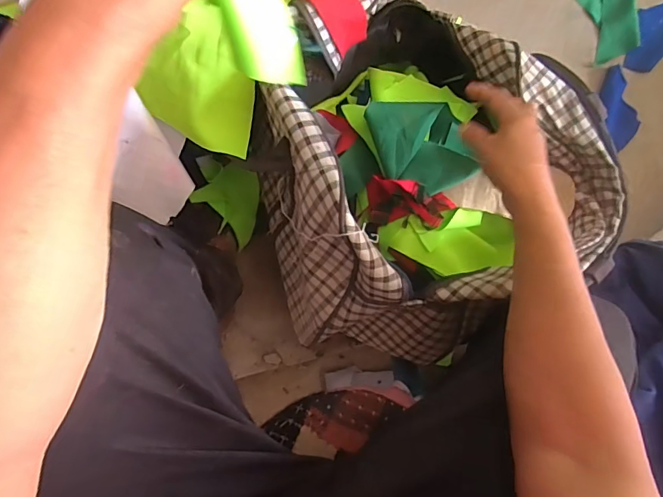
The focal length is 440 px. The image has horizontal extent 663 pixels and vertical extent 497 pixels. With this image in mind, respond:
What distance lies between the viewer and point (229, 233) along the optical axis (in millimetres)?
600

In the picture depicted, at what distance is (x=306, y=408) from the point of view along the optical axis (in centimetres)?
47.3

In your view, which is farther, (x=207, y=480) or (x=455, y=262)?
(x=455, y=262)

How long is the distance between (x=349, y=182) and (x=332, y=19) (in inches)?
7.18

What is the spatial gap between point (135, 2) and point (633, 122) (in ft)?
2.484

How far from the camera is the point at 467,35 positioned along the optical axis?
19.64 inches

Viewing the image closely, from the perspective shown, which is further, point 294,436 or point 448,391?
point 294,436

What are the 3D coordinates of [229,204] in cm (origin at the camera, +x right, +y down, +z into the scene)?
(-13.2, -5.8, 60.0)

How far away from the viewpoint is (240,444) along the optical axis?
30.8 centimetres

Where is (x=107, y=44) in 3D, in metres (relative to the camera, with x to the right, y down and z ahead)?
(-0.080, -0.074, 0.168)

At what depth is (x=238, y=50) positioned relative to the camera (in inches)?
11.53

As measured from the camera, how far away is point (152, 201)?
0.539 metres

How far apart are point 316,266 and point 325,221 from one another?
0.071m

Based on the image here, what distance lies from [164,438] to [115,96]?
192 millimetres

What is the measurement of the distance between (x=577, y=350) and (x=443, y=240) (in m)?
0.237

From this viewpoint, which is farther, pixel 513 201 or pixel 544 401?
pixel 513 201

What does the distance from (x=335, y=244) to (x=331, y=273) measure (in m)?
0.046

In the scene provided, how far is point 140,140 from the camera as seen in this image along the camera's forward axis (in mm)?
501

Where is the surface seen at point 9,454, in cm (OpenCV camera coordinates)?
(-12.5, 8.1, 18.6)

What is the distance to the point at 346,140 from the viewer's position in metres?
0.551

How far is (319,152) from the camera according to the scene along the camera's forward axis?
39.6 centimetres

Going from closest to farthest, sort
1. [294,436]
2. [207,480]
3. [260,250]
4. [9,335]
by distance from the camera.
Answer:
[9,335] → [207,480] → [294,436] → [260,250]

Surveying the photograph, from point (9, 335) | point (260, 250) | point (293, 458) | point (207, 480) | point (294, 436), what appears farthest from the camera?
point (260, 250)
